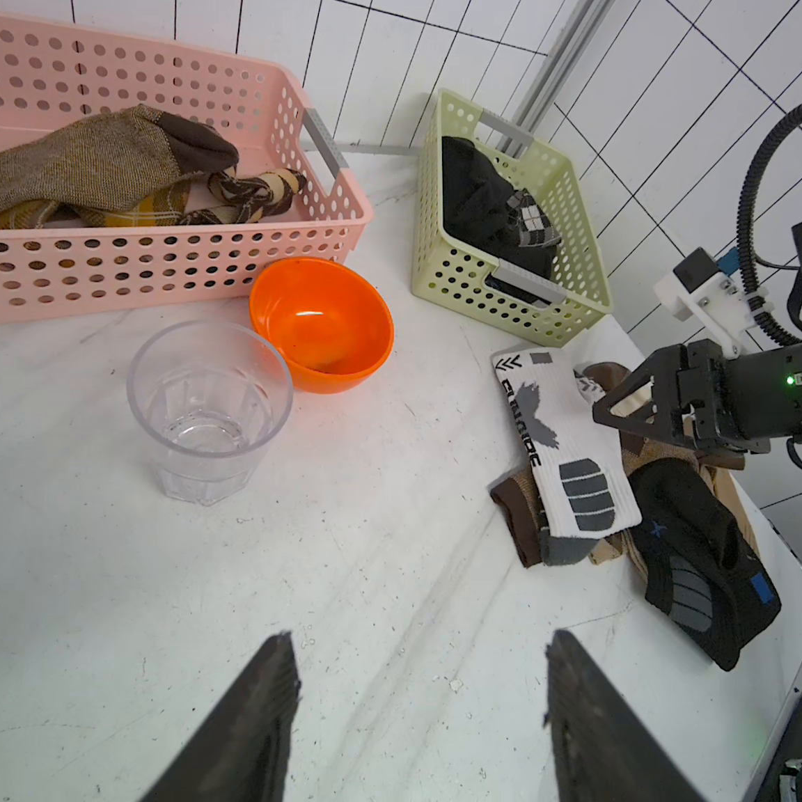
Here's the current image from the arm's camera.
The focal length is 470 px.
<question>What distance along the pointing axis separates the jaws from the white sock at x=574, y=449 (centimeters)?</question>
<answer>29.3 cm</answer>
<question>What distance along the pointing axis separates the jaws from the orange bowl at x=319, y=310 (centimeters)?</question>
<answer>32.0 cm</answer>
<question>What distance along the pointing axis separates the jaws from the green basket at x=453, y=266 (centimeters)?</question>
<answer>39.3 cm</answer>
<question>how much do we shift the wrist sideways to center the fingers on the green basket at x=453, y=266
(Unit: centimeters)</question>
<answer>4.9 cm to the right</answer>
<question>Tell me if the white sock at x=574, y=449 is further right than the fingers. True or false?</question>
<answer>true</answer>
<question>From the wrist camera, does the orange bowl at x=319, y=310 show up left or right of the gripper?</question>
<answer>left</answer>
